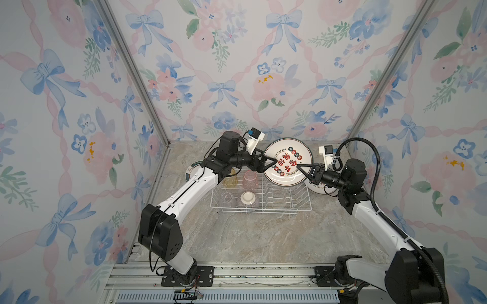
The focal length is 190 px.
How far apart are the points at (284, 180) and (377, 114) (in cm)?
67.1
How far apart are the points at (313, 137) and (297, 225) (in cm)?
62.1
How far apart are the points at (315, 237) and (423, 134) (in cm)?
59.6
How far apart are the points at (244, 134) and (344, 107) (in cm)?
71.9
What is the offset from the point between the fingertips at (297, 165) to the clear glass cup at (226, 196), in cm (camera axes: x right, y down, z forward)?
-29.3, 14.4, 10.8
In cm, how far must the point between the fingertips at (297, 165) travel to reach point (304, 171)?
3.5
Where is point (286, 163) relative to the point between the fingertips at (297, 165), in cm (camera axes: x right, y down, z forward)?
-4.5, -0.8, -0.3
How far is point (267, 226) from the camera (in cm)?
89.1
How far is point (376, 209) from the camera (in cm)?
53.9
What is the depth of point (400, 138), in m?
0.849
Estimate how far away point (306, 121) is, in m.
1.151
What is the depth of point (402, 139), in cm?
83.9
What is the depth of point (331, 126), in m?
1.176
